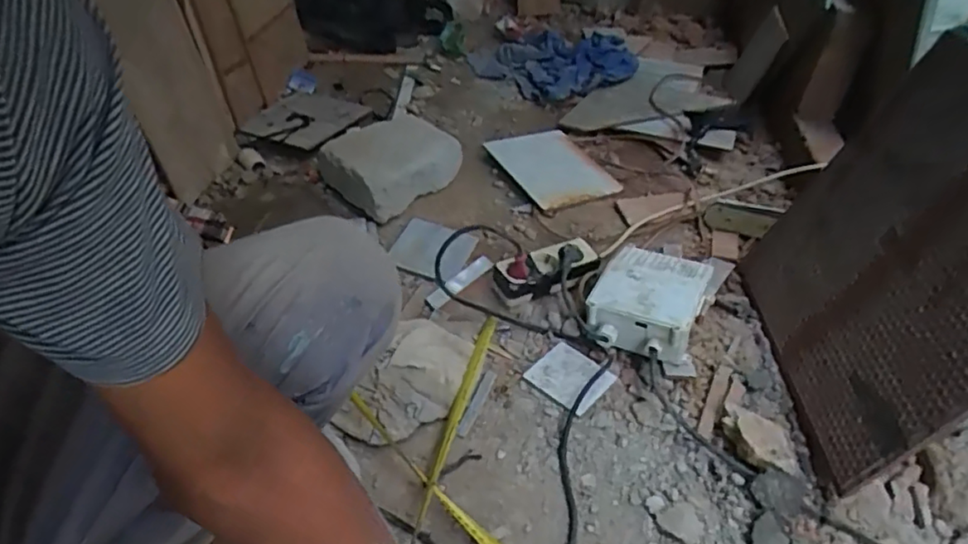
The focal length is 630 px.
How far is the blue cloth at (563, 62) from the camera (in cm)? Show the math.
Opposite edges: (467, 57), (639, 65)
Actual size: about 39.5 cm
Size in pixels = sqrt((639 - 467)^2 + (65 - 57)^2) = 172 px
Distance from the camera = focal length * actual size / size in pixels = 630 * 39.5 / 172 = 144.7 cm
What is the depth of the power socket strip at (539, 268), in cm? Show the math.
Opposite edges: (492, 288), (597, 253)
Actual size: about 16.0 cm
Size in pixels = sqrt((597 - 492)^2 + (288 - 253)^2) = 111 px
Distance from the camera = focal length * actual size / size in pixels = 630 * 16.0 / 111 = 90.8 cm
